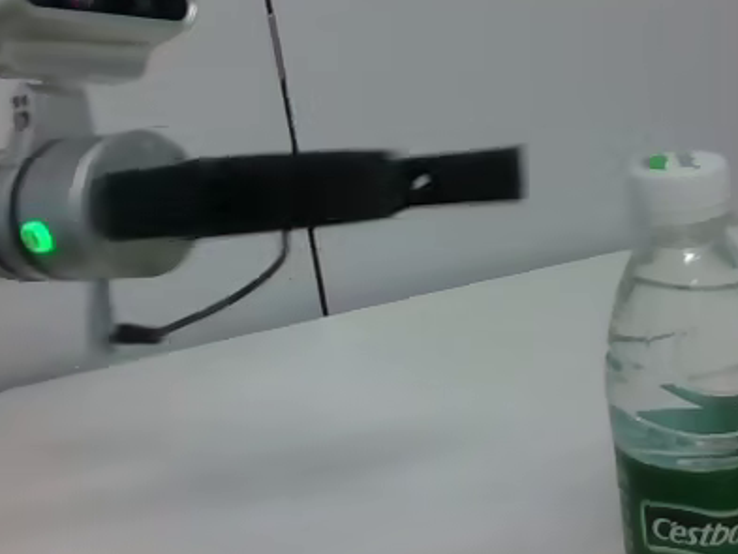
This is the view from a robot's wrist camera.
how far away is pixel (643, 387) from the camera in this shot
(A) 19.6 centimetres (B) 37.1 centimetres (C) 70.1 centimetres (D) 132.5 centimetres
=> B
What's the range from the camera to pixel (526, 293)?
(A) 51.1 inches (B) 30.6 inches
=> B
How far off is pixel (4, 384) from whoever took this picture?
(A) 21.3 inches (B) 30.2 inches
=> B
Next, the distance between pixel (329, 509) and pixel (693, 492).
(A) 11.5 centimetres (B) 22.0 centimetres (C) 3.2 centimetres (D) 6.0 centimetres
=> B
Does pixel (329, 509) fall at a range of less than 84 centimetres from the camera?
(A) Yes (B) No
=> A
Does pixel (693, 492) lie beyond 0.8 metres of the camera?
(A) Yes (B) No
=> B
